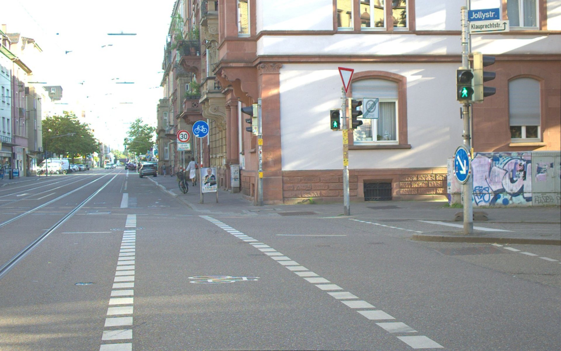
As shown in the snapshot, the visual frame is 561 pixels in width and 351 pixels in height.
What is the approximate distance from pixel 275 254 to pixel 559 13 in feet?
71.4

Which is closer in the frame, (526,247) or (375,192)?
(526,247)

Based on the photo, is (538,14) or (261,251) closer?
(261,251)

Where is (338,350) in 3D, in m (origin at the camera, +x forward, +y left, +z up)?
(7.89, -0.47, -1.40)

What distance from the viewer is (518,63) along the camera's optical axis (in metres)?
33.9

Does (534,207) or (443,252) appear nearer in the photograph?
(443,252)

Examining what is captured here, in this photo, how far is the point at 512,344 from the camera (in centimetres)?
821

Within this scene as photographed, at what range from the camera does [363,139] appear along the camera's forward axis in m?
33.8

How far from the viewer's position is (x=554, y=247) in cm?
1634

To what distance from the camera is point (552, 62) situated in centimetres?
3404

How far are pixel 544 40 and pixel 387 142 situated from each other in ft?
20.9

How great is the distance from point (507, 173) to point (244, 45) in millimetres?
10294

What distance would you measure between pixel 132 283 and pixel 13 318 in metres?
2.75

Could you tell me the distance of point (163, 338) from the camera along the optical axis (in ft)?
27.6

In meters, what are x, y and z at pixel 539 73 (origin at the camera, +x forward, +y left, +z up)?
(34.00, -8.86, 3.32)

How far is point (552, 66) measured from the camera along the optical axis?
34062mm

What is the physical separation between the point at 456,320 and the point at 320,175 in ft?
77.8

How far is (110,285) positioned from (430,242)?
718 cm

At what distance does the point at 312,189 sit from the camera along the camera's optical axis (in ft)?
108

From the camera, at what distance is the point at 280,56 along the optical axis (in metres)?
32.7

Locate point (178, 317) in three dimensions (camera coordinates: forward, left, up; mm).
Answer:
(9406, 935, -1358)

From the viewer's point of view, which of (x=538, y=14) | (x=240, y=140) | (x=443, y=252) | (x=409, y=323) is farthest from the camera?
(x=240, y=140)

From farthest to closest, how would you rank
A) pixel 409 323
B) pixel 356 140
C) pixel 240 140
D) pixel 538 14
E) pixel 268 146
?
pixel 240 140 → pixel 538 14 → pixel 268 146 → pixel 356 140 → pixel 409 323
